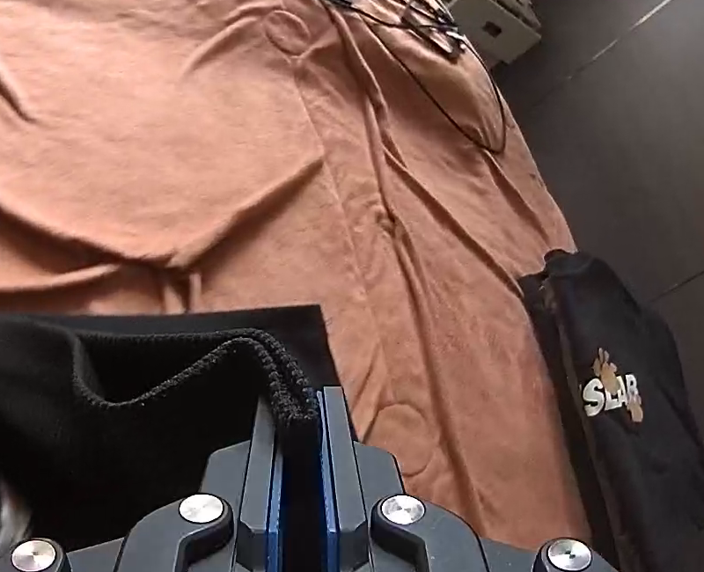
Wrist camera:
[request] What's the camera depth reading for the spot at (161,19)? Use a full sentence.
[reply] The spot at (161,19) appears at a camera distance of 39.8 cm.
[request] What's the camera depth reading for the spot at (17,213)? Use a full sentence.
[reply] The spot at (17,213) appears at a camera distance of 24.7 cm.
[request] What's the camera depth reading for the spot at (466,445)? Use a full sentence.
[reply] The spot at (466,445) appears at a camera distance of 39.7 cm.
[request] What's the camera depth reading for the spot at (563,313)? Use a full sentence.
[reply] The spot at (563,313) appears at a camera distance of 51.2 cm.
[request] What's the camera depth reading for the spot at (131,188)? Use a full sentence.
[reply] The spot at (131,188) appears at a camera distance of 31.4 cm.
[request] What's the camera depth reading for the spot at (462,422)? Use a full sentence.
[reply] The spot at (462,422) appears at a camera distance of 40.5 cm.
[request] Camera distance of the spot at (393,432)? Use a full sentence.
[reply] Relative to the camera, the spot at (393,432) sits at a depth of 35.7 cm.
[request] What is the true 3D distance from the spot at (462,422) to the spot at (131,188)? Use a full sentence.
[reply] The estimated distance from the spot at (131,188) to the spot at (462,422) is 29.3 cm.
